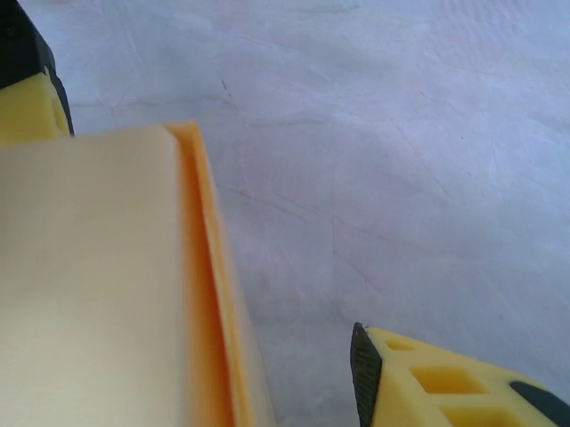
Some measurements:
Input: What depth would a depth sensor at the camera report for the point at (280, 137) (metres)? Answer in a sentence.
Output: The camera is separated from the point at (280, 137) by 0.188m.
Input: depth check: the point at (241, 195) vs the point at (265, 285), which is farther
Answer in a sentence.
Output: Depth comparison of the point at (241, 195) and the point at (265, 285): the farther is the point at (241, 195).
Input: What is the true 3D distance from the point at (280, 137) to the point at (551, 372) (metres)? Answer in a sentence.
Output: Measured in 3D, the distance from the point at (280, 137) to the point at (551, 372) is 0.150m.
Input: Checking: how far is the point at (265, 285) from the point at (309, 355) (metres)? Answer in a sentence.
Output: The point at (265, 285) and the point at (309, 355) are 0.031m apart.
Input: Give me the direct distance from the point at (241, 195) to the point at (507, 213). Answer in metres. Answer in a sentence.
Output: Measured point to point, the point at (241, 195) and the point at (507, 213) are 0.121m apart.
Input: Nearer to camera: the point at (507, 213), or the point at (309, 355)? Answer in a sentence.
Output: Of the point at (507, 213) and the point at (309, 355), the shallower in depth is the point at (309, 355).
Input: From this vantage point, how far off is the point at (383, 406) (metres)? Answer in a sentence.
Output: Seen from the camera, the point at (383, 406) lies at a depth of 0.065m.
